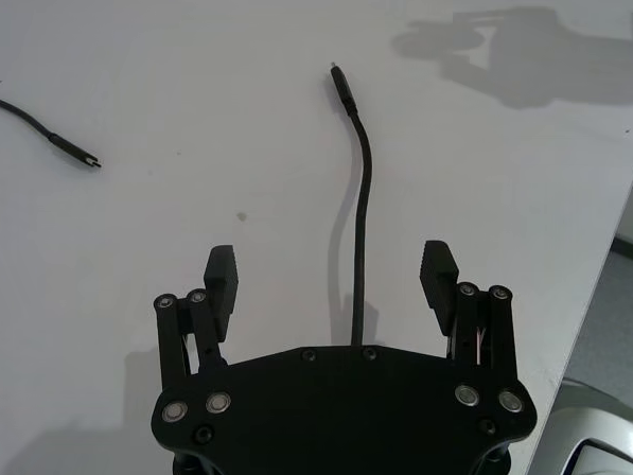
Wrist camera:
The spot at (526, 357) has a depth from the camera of two hundred seventeen millimetres.
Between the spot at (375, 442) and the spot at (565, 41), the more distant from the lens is the spot at (565, 41).
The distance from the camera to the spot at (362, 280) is two hundred twenty-nine millimetres.
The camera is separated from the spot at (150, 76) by two hundred eighty-four millimetres.
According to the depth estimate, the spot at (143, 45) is two hundred ninety-seven millimetres from the camera.
